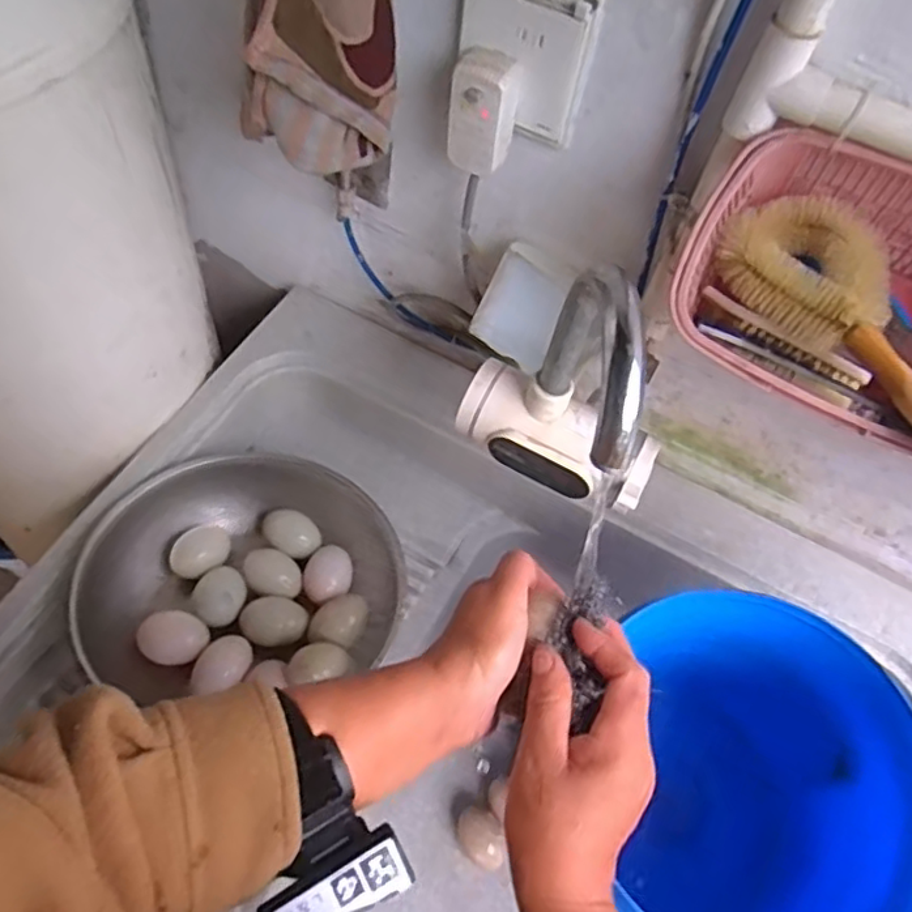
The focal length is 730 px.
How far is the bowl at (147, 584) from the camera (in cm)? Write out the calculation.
Edge pixels: (69, 584), (406, 582)
Actual span ≈ 30.3 cm
Span in pixels = sqrt((406 - 69)^2 + (584 - 582)^2) = 337 px
Distance = focal length * actual span / span in pixels = 730 * 30.3 / 337 = 65.6 cm
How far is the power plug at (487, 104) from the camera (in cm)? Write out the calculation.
Edge pixels: (489, 49), (476, 175)
Actual span ≈ 9.1 cm
Span in pixels = sqrt((489 - 476)^2 + (175 - 49)^2) = 127 px
Distance = focal length * actual span / span in pixels = 730 * 9.1 / 127 = 52.3 cm
